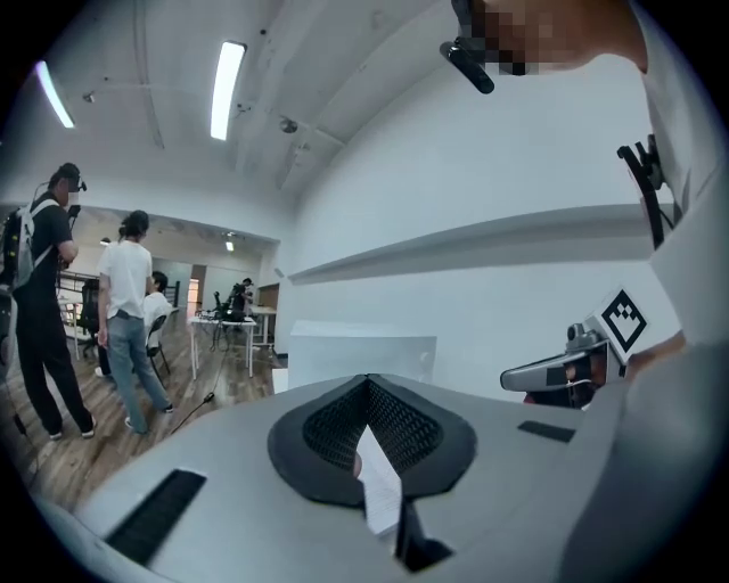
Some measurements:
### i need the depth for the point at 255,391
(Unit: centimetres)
146 cm.

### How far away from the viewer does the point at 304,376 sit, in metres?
0.39 m.

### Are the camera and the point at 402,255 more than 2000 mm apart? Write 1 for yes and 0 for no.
0

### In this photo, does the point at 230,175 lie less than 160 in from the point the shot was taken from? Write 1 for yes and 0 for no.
1

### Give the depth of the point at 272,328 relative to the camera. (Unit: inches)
123 in.

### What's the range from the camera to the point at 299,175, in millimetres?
2167 mm.

